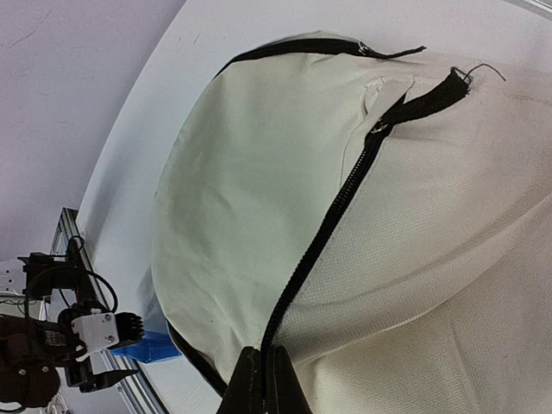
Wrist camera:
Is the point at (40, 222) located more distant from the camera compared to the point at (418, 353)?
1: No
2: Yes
2
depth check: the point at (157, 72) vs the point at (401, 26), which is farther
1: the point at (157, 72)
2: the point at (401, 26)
1
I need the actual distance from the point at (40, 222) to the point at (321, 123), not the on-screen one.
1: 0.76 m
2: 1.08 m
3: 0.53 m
1
